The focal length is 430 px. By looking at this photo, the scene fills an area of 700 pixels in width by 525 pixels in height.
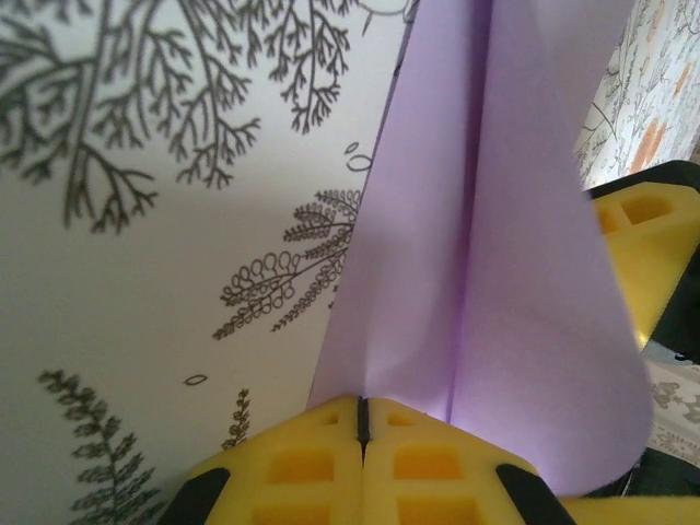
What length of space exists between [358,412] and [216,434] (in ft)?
0.09

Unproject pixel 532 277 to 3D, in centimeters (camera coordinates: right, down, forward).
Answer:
(3.6, 0.3, 8.6)

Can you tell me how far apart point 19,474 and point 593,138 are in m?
0.18

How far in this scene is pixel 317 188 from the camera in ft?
0.20

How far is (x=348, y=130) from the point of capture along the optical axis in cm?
6.2

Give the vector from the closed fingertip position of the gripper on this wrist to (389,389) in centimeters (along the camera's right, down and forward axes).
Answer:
(0.7, -0.5, 0.6)

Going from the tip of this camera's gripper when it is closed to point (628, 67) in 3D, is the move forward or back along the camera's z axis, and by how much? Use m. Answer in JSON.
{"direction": "forward", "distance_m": 0.065}

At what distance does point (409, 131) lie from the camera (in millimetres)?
72

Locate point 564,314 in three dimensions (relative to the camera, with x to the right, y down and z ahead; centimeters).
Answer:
(4.3, 1.0, 8.5)

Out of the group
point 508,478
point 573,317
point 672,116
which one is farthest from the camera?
point 672,116

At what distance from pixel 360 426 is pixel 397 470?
0.034 feet

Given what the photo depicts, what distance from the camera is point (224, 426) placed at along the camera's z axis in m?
0.07

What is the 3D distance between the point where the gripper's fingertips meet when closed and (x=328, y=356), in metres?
0.02

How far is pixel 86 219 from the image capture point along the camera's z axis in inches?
1.58

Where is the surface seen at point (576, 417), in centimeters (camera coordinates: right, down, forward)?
(4.9, 3.4, 9.2)

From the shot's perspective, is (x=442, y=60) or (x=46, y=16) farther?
(x=442, y=60)

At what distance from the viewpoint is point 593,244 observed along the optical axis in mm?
78

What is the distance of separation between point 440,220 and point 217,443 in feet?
0.20

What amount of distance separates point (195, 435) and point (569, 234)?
73 mm

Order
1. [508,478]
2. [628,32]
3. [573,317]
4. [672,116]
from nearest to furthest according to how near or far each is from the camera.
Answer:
[508,478], [573,317], [628,32], [672,116]

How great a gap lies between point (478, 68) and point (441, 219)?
0.03m

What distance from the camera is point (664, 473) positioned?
0.39 metres

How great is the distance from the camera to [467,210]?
0.10 meters

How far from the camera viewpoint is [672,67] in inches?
8.63

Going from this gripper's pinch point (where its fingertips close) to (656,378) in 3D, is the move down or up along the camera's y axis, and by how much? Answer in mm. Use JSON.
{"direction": "down", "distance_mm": 138}

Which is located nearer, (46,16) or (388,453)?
(46,16)
